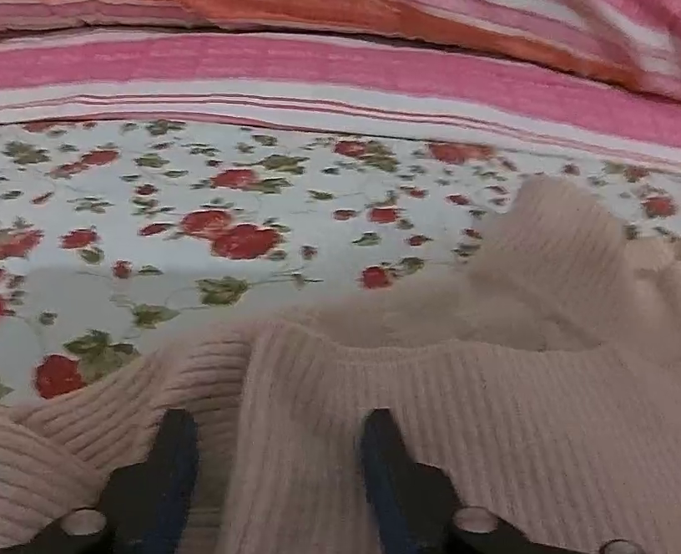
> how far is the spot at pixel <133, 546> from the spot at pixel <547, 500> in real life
Around 8.5 centimetres.
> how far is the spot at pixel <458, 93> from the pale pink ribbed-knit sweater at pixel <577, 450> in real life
Around 23.8 centimetres.
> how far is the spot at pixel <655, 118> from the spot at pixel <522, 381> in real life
Around 31.0 centimetres.
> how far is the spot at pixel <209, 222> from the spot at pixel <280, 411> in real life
Around 10.4 centimetres.
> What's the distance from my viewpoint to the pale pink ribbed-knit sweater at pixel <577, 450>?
Around 11.1 centimetres.
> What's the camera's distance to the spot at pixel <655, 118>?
Around 32.3 centimetres.
